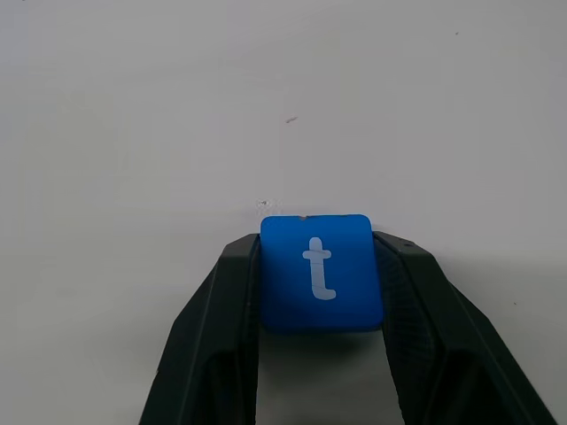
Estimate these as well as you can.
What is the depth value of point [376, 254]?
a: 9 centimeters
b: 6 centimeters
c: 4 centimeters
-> a: 9 centimeters
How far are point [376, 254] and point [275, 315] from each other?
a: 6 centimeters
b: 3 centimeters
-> b: 3 centimeters
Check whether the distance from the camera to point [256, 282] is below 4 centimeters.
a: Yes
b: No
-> b: No
